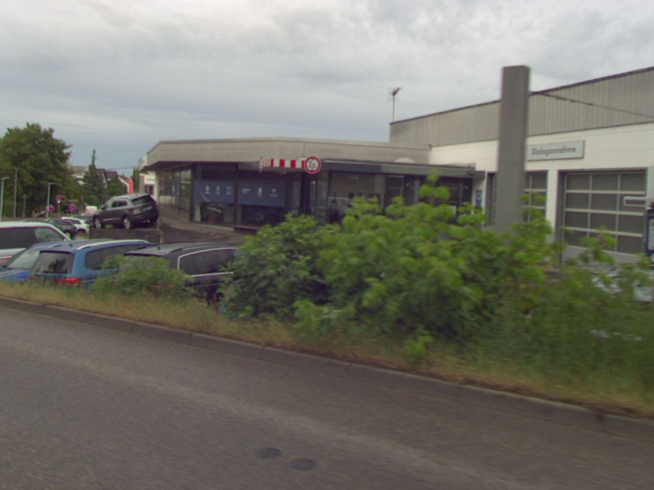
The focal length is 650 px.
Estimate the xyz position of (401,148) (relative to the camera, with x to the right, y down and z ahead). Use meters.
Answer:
(3.19, -4.10, 28.48)

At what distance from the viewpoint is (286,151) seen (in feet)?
88.0

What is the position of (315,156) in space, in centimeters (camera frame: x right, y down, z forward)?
(-42, -303, 2267)

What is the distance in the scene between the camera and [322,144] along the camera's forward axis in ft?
89.6

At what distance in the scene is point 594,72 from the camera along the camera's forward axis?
19011 mm

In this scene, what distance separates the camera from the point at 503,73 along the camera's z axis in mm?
6801

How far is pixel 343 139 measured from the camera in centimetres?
2752

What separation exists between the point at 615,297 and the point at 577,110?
16.1m

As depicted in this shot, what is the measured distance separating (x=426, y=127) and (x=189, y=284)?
70.2ft

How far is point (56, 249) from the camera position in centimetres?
1287

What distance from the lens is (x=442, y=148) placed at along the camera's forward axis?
27945 mm

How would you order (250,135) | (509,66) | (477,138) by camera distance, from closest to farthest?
(509,66), (477,138), (250,135)

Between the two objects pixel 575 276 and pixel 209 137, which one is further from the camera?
pixel 209 137

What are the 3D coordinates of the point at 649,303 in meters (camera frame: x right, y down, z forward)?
(2.81, 0.48, 6.06)

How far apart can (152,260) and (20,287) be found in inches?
85.0

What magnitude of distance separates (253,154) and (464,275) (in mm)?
23006

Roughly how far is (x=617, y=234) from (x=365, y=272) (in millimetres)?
2429

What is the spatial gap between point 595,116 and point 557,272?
15.6m

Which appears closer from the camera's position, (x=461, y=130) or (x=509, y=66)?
(x=509, y=66)

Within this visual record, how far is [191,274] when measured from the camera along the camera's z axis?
30.8 ft

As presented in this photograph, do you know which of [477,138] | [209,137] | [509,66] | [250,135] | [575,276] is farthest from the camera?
[209,137]

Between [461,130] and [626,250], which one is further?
[461,130]

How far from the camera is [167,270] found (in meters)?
9.18
